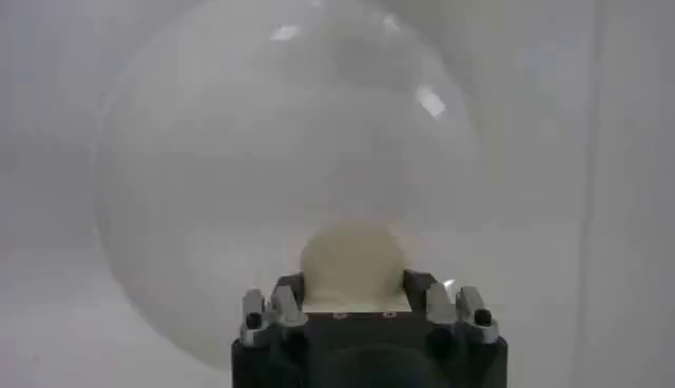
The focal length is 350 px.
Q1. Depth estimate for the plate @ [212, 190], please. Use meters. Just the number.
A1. 0.272

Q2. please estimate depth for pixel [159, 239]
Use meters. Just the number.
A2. 0.260

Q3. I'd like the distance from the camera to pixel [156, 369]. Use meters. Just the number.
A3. 0.272

